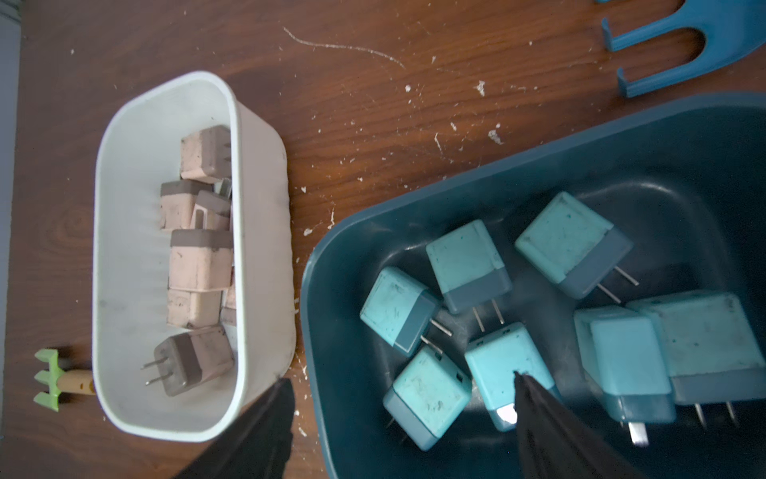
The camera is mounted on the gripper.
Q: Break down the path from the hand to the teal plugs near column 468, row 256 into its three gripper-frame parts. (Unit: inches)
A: 1.7 in to the right; 0.2 in up; 3.3 in forward.
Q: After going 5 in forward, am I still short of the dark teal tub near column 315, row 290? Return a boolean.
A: False
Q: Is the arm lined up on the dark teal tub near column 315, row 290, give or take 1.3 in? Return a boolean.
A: False
